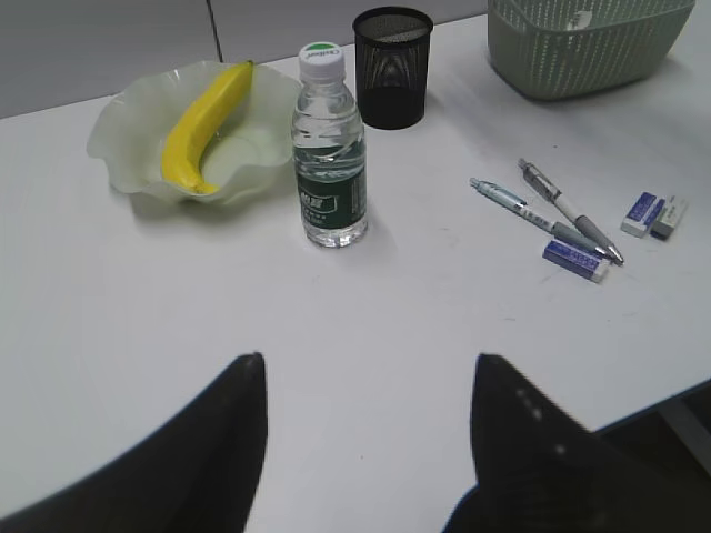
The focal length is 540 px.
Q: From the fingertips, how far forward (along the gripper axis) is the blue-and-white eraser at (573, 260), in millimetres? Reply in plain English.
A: The approach-axis offset between the TCP and the blue-and-white eraser at (573, 260) is 320 millimetres.
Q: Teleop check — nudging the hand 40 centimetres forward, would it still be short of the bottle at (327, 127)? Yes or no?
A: no
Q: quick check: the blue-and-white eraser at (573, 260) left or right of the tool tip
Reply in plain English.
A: The blue-and-white eraser at (573, 260) is positioned to the gripper's right.
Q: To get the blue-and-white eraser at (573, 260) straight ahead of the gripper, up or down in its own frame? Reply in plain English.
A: For pointing at the blue-and-white eraser at (573, 260), the required vertical shift in the end effector's frame is down.
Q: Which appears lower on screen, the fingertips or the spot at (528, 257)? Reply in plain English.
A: In the photo, the fingertips appear lower than the spot at (528, 257).
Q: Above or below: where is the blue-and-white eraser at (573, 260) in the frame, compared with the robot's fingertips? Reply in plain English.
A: The blue-and-white eraser at (573, 260) appears above the robot's fingertips in the frame.
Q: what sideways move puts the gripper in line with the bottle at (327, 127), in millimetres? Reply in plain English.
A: The left-right offset of the bottle at (327, 127) with respect to the end effector is 25 millimetres to the left.
